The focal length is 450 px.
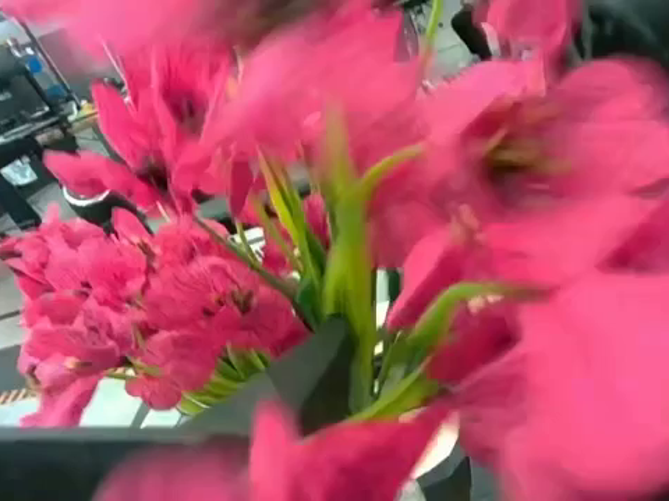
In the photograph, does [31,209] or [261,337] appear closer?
[261,337]

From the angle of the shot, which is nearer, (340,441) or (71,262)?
(340,441)

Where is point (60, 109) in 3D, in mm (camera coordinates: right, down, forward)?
(-2021, -1049, 3527)

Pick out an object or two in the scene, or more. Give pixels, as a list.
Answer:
- crimson blooms (134, 291)

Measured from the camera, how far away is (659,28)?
14.8cm

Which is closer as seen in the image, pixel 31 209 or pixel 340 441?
pixel 340 441

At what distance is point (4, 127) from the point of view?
3.241m

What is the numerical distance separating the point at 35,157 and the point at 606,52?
4172mm

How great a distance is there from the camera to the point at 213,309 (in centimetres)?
11.3

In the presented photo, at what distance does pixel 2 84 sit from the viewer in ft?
10.509

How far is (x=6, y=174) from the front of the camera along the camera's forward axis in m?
3.502

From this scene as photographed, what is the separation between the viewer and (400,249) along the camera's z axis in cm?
9.0

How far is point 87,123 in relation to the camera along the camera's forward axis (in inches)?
146.84

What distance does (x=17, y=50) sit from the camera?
336.7 centimetres

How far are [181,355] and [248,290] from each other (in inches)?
0.92

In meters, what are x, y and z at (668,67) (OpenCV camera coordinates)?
(0.120, -0.066, 0.151)

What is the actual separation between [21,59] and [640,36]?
4.065m

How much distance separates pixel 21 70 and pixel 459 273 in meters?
4.045
